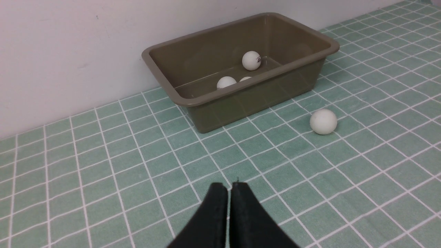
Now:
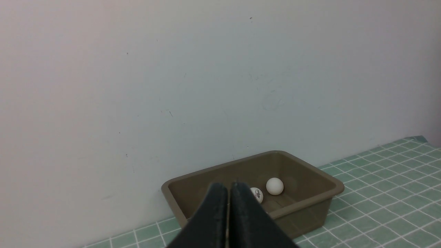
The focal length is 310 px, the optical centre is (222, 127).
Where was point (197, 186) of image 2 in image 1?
[181, 53]
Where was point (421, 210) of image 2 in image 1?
[415, 71]
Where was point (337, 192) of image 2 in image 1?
[332, 51]
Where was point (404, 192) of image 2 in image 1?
[400, 55]
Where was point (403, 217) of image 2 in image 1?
[396, 79]
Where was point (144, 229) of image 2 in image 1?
[129, 99]
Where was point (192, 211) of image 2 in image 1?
[178, 80]
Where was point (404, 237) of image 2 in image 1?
[394, 96]
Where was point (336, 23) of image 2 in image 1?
out of view
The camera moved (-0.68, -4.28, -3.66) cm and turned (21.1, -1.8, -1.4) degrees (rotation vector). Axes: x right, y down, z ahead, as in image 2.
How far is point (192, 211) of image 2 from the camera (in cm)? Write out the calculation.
Match in image 1: (178, 80)
Lens distortion: small
Corrected for the turn = (178, 80) rotated by (-21.1, 1.8, 1.4) degrees = (187, 195)
Disparity in y = 195 - 211 = -16 px
Pixels from centre = 195 - 127 = 68 px
Depth = (focal length × move down - pixels from centre × move ahead) / disparity = (310 × (-4.28) - 68 × (-3.66)) / (-16) = (-1326.8 - (-248.88)) / (-16) = -1077.92 / (-16) = 67.4 cm
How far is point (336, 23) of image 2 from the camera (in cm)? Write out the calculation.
Match in image 1: out of view, so can't triangulate
Depth by eye ≈ 75.4 cm
